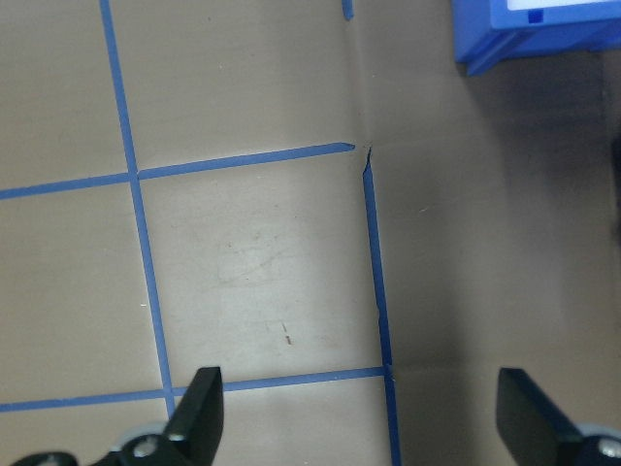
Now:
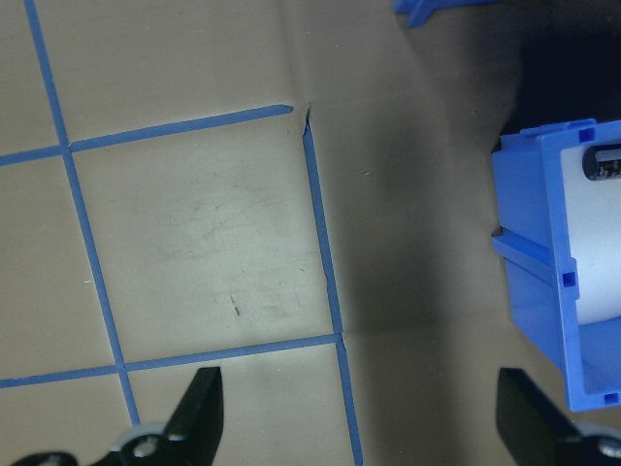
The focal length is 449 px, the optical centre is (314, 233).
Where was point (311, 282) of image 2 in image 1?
[364, 314]
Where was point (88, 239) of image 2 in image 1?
[148, 263]
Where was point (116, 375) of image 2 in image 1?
[163, 399]
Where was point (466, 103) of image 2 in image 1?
[520, 148]
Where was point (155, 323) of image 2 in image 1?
[207, 349]
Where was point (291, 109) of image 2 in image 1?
[353, 147]
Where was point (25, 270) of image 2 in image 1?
[83, 291]
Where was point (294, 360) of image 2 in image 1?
[342, 392]
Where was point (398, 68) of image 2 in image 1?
[456, 113]
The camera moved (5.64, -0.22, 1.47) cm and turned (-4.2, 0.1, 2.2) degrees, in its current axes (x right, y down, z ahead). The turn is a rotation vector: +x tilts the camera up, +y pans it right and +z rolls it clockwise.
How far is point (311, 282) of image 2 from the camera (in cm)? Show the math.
Match in image 1: (364, 314)
Lens distortion: small
Corrected for the turn = (364, 314) rotated by (4.2, -0.1, -2.2) degrees = (365, 278)
Parallax in x = 365 - 311 = 54 px
Pixels from centre = 365 - 314 = 51 px
Depth = (focal length * move right - pixels from centre * move ahead) / parallax = (449 * 5.64 - 51 * 1.47) / 54 = (2532.36 - 74.97) / 54 = 2457.39 / 54 = 45.5 cm
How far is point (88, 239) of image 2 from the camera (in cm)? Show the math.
Match in image 1: (148, 263)
Lens distortion: small
Corrected for the turn = (148, 263) rotated by (4.2, -0.1, -2.2) degrees = (148, 236)
Parallax in x = 148 - 88 = 60 px
Pixels from centre = 148 - 314 = -166 px
Depth = (focal length * move right - pixels from centre * move ahead) / parallax = (449 * 5.64 - (-166) * 1.47) / 60 = (2532.36 - (-244.02)) / 60 = 2776.38 / 60 = 46.3 cm
